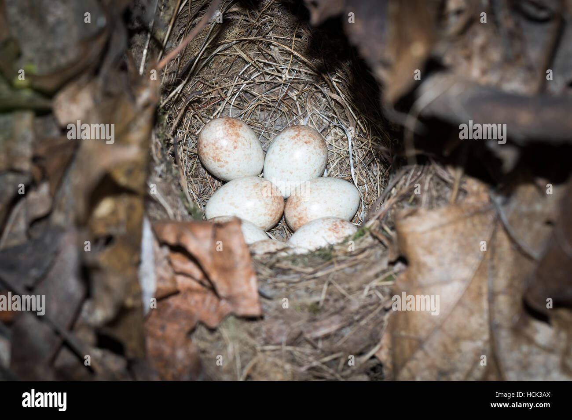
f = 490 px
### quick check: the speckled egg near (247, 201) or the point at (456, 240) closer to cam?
The point at (456, 240)

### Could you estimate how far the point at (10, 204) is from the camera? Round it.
Approx. 3 inches

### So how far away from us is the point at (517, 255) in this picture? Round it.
Approx. 3 inches

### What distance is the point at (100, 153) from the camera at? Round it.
Approx. 3 inches

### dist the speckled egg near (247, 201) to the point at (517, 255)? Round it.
Approx. 3 inches

